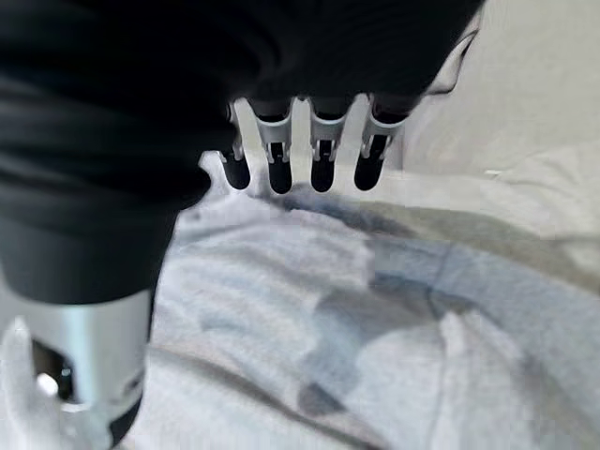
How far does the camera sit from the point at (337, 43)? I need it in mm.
62 millimetres or so.

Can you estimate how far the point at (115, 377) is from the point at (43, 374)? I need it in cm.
roughly 1.3 centimetres

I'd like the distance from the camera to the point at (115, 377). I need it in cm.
Close to 6.4 centimetres.

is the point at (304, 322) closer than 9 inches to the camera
Yes

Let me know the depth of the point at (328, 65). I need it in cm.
Around 6.7 centimetres.

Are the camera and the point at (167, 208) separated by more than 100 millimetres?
No

